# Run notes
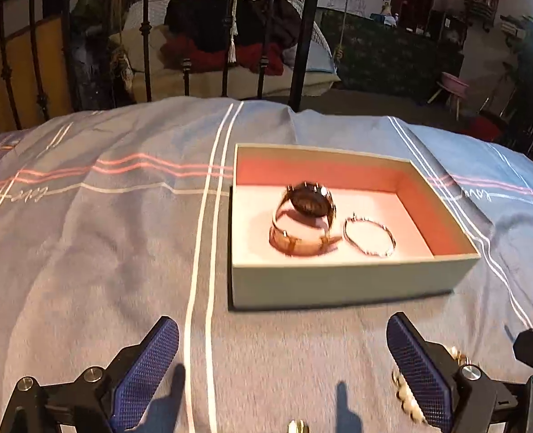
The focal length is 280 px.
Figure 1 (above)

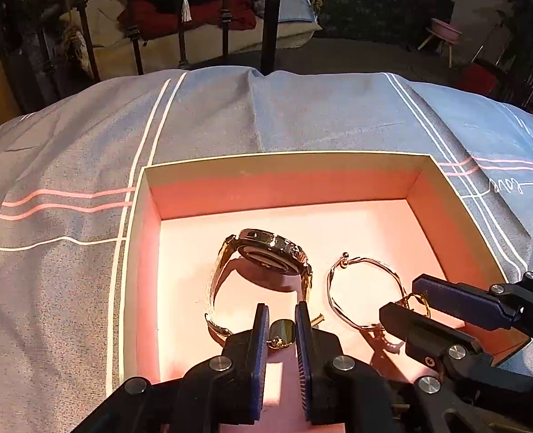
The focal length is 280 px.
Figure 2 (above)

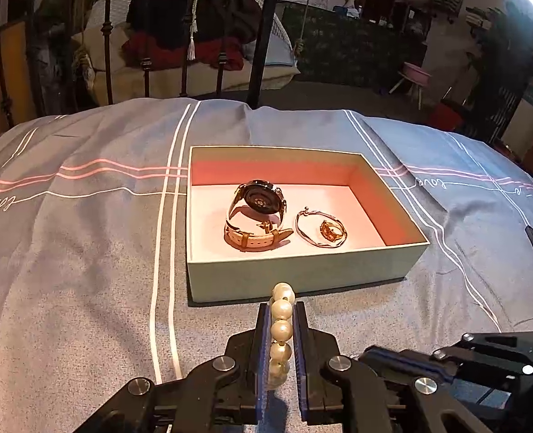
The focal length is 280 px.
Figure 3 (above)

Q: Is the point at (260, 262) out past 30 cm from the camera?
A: no
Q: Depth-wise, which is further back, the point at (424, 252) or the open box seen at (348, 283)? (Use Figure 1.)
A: Looks like the point at (424, 252).
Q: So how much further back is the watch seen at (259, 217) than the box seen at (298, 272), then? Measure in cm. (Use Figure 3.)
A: By about 8.3 cm.
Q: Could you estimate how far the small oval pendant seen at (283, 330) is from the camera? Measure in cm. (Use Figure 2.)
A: Roughly 12.1 cm from the viewpoint.
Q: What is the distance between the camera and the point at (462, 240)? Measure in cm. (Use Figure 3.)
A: The depth is 29.8 cm.
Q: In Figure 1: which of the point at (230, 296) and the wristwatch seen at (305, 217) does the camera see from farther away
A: I think the wristwatch seen at (305, 217).
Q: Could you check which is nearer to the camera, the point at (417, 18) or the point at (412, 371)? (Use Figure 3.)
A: That would be the point at (412, 371).
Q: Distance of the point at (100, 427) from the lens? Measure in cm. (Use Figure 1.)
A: The depth is 4.3 cm.
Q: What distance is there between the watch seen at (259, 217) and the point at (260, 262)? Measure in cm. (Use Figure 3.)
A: roughly 10.3 cm
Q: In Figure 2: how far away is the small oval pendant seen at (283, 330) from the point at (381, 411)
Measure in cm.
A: That's roughly 7.3 cm.
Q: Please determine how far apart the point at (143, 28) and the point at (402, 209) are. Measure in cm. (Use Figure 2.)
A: Close to 118.9 cm.
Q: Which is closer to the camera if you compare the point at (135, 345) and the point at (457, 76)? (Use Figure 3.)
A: The point at (135, 345) is nearer.
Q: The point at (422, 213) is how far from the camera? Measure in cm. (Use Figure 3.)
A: Somewhere near 32.8 cm.
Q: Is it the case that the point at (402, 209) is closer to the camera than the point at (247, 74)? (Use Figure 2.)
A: yes
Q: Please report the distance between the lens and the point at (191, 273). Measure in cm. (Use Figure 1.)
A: Somewhere near 19.9 cm.
